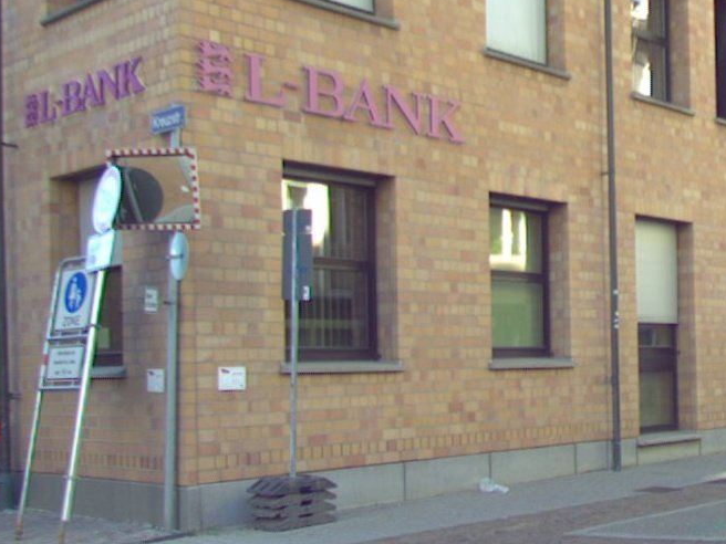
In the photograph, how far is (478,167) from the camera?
44.0 ft

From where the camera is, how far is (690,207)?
16.3m

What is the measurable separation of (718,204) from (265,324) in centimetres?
871

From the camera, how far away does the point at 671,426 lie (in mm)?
16449

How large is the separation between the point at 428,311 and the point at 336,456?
6.62 ft

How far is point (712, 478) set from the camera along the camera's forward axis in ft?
46.4

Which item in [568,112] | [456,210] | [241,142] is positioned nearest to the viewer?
[241,142]

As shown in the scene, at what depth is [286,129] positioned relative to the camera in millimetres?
11659

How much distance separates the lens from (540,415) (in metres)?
13.8

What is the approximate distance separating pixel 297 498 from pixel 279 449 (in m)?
0.76

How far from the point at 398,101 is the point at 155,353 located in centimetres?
382

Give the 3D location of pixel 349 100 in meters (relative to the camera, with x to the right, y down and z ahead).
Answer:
(-0.10, -1.79, 12.21)

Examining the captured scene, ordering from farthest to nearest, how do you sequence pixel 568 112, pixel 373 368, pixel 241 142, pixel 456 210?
pixel 568 112, pixel 456 210, pixel 373 368, pixel 241 142

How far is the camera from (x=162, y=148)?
1117 centimetres

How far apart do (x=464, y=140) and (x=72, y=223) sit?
4.43 m

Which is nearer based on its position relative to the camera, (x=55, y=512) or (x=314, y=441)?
(x=314, y=441)

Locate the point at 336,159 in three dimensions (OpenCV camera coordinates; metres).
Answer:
(-0.24, -1.15, 12.05)

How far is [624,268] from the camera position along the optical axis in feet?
49.9

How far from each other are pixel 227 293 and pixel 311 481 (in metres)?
1.94

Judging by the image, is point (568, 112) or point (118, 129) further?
point (568, 112)

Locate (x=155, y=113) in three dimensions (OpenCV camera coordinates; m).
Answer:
(-1.89, -1.45, 11.20)

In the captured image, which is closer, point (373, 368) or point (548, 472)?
point (373, 368)

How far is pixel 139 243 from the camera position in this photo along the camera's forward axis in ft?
37.3
